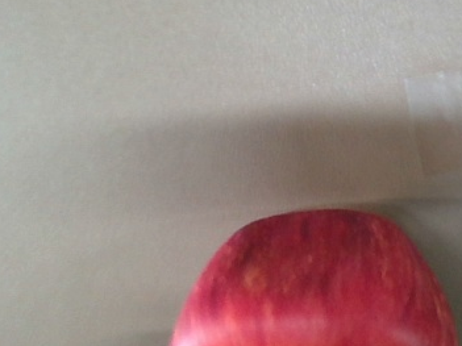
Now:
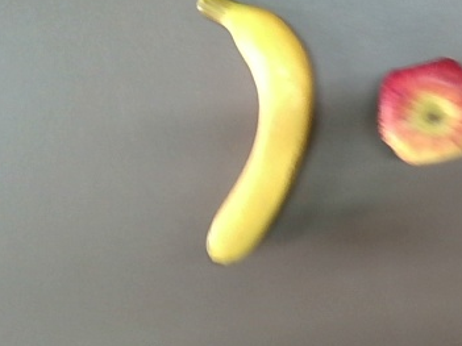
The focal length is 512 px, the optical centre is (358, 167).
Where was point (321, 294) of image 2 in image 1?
out of view
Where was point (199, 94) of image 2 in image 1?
out of view
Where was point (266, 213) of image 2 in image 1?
out of view
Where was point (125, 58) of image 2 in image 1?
out of view
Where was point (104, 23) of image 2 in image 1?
out of view
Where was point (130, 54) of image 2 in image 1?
out of view
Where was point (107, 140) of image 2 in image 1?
out of view
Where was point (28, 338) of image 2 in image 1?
out of view
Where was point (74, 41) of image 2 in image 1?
out of view
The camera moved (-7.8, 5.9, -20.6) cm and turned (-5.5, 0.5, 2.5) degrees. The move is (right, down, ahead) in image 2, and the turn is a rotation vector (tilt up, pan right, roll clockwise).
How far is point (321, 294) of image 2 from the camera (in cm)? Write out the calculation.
Match in image 1: out of view, so can't triangulate
Estimated depth ≈ 40.4 cm
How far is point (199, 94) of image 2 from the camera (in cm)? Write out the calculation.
Match in image 1: out of view, so can't triangulate
Estimated depth ≈ 36.8 cm
